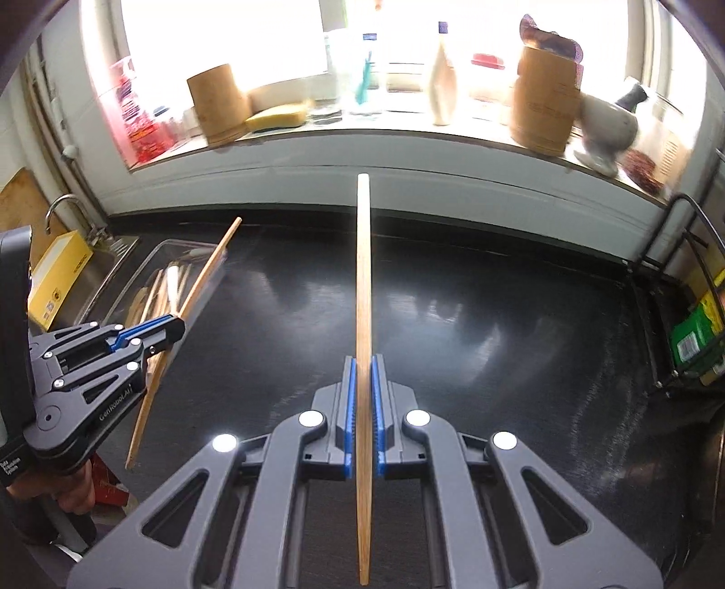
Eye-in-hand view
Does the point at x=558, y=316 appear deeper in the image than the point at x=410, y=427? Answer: Yep.
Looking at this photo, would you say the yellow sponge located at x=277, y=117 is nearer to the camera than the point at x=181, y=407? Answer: Nope.
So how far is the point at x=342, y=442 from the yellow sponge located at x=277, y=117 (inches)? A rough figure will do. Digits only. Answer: 17
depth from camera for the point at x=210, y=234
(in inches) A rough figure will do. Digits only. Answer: 20
